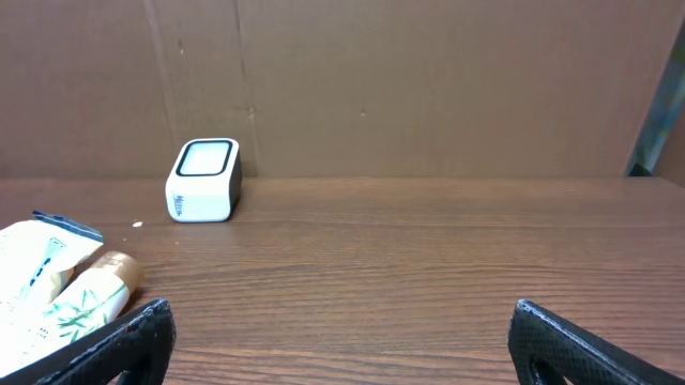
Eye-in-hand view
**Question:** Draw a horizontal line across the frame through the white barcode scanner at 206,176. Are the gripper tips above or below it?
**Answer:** In the frame, the gripper tips are below the white barcode scanner at 206,176.

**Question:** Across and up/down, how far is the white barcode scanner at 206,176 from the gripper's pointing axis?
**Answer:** Shift 19.3 cm left and 11.6 cm down.

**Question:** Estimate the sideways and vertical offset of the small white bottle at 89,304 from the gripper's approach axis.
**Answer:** Go 22.5 cm left and 14.9 cm down.

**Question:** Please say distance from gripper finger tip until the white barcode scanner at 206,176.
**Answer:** My estimate: 44.6 cm.

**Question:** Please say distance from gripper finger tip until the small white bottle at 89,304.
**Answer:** My estimate: 31.5 cm.

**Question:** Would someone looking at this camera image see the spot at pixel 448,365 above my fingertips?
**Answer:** No.

